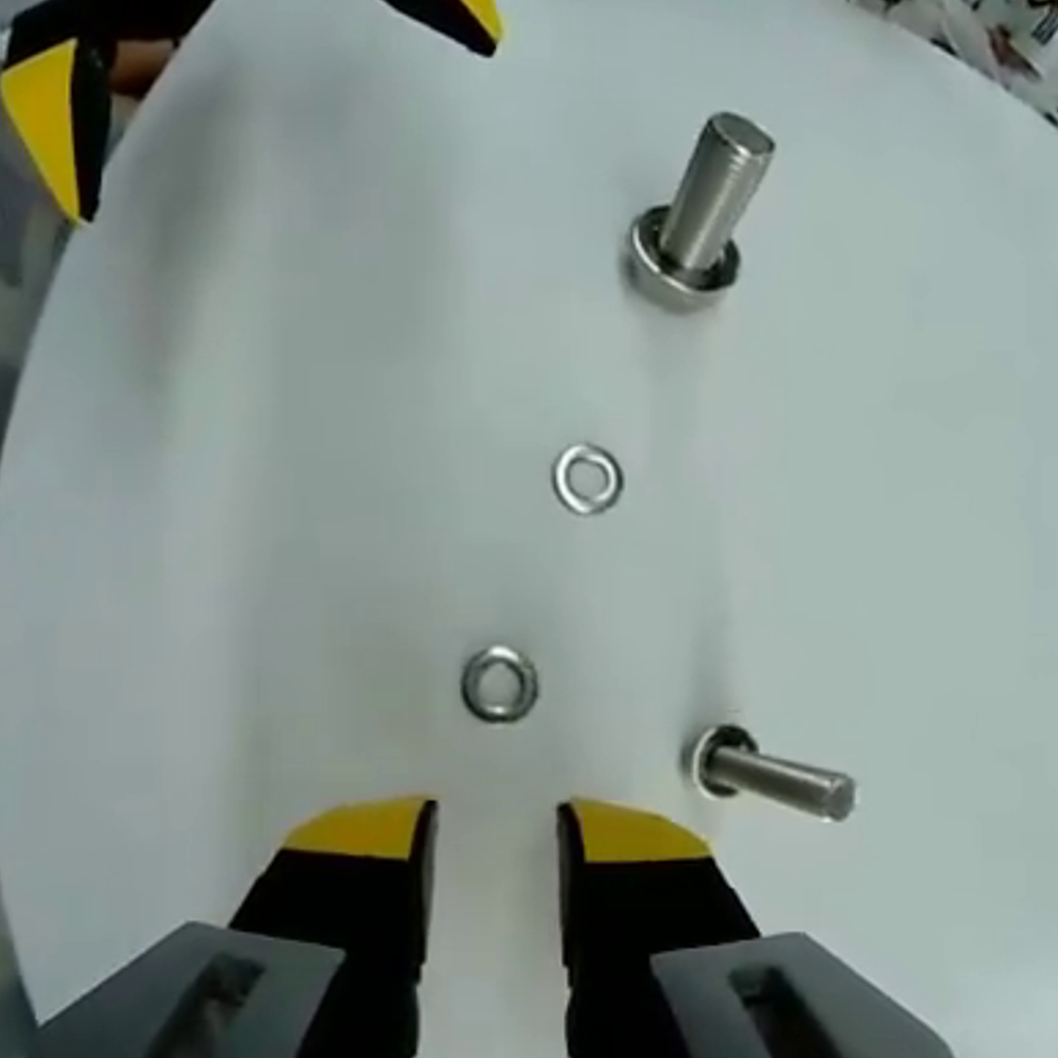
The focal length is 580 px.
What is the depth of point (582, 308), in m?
0.166
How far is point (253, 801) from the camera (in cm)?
13.8
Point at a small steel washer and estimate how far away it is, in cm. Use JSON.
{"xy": [497, 659], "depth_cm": 14.6}
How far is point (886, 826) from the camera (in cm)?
13.6
